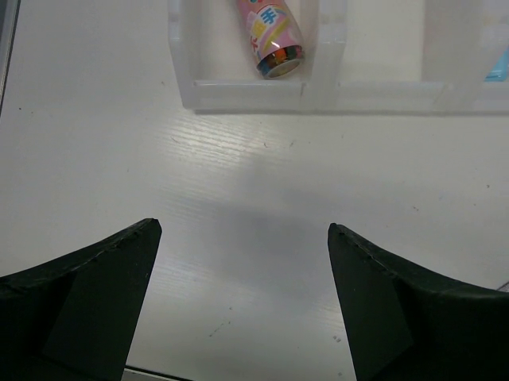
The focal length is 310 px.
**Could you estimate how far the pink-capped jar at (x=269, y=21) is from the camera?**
Looks like 254 mm.

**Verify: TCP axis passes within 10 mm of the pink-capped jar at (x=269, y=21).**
No

